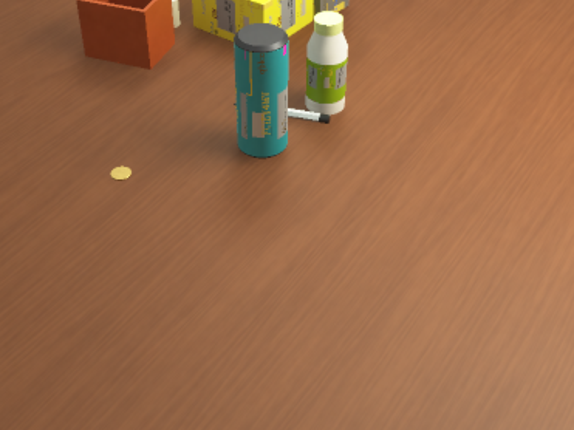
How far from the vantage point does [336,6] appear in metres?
1.146

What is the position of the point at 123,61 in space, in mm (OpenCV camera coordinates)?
(-199, -187, 1052)

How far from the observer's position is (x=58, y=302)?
75.8 cm

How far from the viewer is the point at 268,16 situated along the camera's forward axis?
1.047 metres

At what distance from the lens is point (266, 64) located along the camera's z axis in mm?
835

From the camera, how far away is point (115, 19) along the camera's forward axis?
3.333 ft

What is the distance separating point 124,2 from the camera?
1074 millimetres

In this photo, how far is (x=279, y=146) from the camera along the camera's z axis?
907mm

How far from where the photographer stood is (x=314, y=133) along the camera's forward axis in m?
0.948

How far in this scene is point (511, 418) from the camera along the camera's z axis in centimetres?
67.5

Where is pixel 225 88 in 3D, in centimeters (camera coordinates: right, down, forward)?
(-7.2, -14.7, 101.4)
